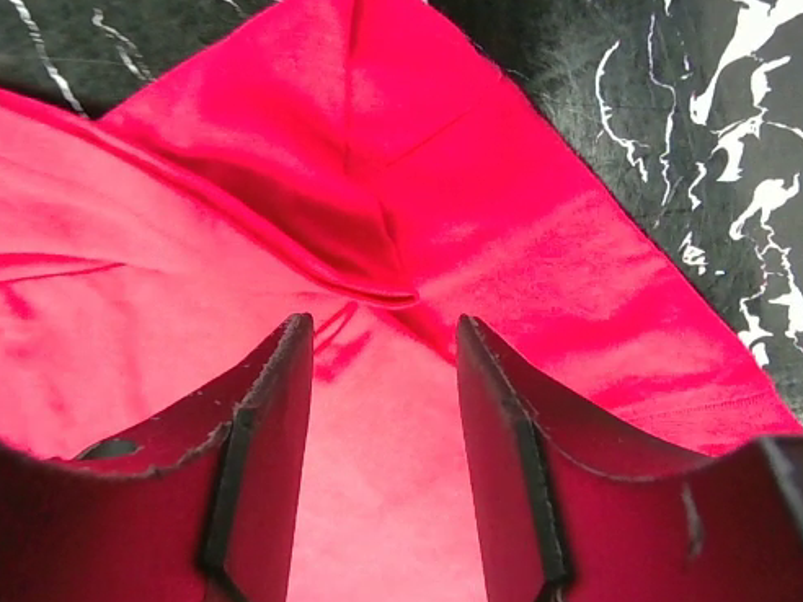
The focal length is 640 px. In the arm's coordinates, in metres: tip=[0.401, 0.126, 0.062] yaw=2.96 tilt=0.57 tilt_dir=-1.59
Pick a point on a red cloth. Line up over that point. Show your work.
Red cloth: at (335, 163)
Where the gripper would land: (399, 267)
Offset right in the image ≈ -0.018 m
Offset up in the image ≈ 0.031 m
Image right, in the arm's axes = (cos(yaw), sin(yaw)) = (cos(2.96), sin(2.96)) = (-0.984, 0.181)
Image up, in the arm's axes = (-sin(yaw), cos(yaw)) = (-0.181, -0.984)
Move = offset right × image right + offset up × image up = -0.018 × (-0.984, 0.181) + 0.031 × (-0.181, -0.984) = (0.012, -0.034) m
New position = tip + move = (0.401, 0.126) + (0.012, -0.034) = (0.413, 0.092) m
Distance to move = √(0.012² + (-0.034)²) = 0.036 m
Already lined up (within 0.02 m)? 0.036 ≥ 0.02, so no
